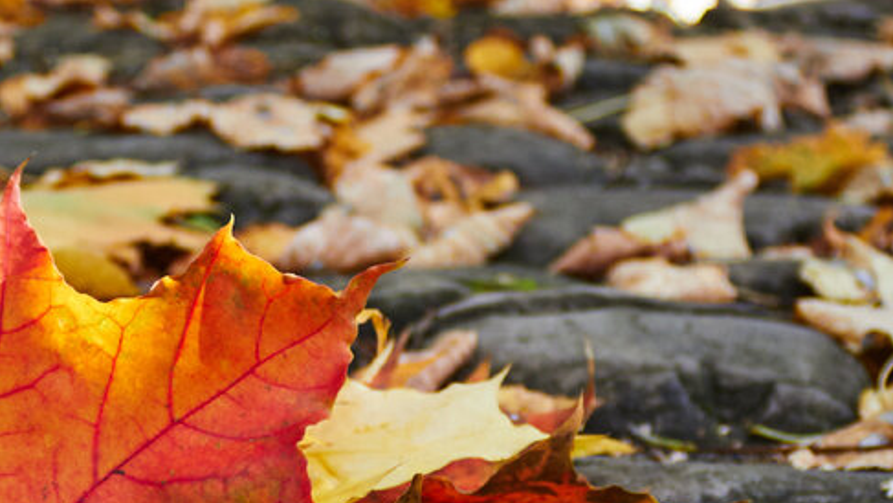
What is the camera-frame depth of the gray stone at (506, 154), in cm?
102.2
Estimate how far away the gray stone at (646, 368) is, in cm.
67.9
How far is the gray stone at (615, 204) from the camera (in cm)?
90.6
